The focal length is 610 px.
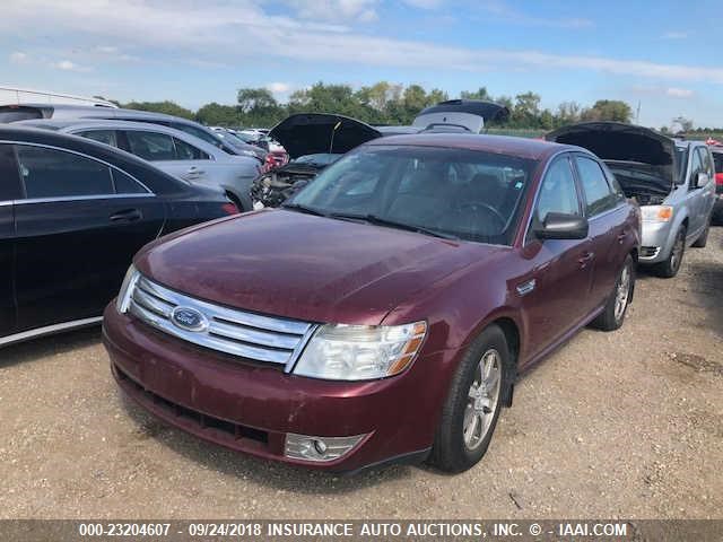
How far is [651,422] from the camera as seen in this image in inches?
149

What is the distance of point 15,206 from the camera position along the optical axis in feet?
12.5

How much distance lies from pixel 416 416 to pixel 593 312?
8.79 feet

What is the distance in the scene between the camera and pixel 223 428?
8.61 ft

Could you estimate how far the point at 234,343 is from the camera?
2574 mm

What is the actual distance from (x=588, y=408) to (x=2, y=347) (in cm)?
375

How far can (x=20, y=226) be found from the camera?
148 inches

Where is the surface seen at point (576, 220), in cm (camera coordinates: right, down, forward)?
(123, -29, 349)

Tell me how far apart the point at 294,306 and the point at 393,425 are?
65cm

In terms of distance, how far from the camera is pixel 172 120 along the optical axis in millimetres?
9125

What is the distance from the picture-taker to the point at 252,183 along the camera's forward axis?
26.3ft

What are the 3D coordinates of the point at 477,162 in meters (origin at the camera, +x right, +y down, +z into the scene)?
(0.74, -0.69, 3.88)

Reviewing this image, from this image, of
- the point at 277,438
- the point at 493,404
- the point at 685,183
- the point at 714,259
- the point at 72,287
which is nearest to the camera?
the point at 277,438

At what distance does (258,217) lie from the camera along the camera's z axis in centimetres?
380

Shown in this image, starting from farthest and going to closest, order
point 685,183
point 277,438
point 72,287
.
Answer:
point 685,183
point 72,287
point 277,438

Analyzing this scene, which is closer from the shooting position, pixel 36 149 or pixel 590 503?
pixel 590 503

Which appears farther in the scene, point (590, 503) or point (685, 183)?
point (685, 183)

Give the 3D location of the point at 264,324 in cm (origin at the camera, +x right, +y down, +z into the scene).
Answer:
(-40, 22, 253)

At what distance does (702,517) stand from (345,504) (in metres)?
1.70

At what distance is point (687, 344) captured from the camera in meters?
5.27

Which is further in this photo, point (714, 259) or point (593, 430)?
point (714, 259)

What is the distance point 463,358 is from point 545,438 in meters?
1.09

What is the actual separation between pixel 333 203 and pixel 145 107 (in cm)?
6045
